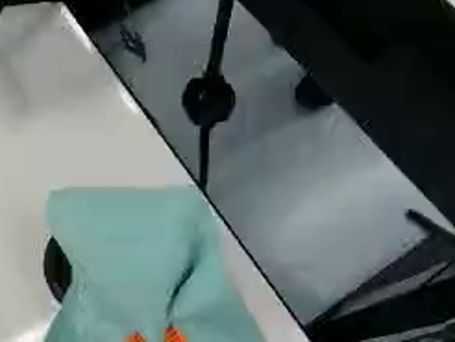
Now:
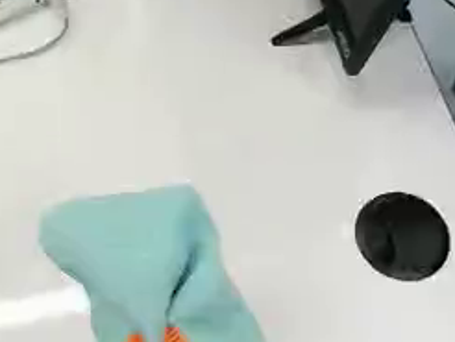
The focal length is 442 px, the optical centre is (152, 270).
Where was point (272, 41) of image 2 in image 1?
out of view
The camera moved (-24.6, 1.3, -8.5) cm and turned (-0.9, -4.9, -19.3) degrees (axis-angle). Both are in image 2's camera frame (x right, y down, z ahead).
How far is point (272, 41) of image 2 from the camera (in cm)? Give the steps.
Match in image 1: out of view, so can't triangulate
Depth by eye ≈ 47.8 cm
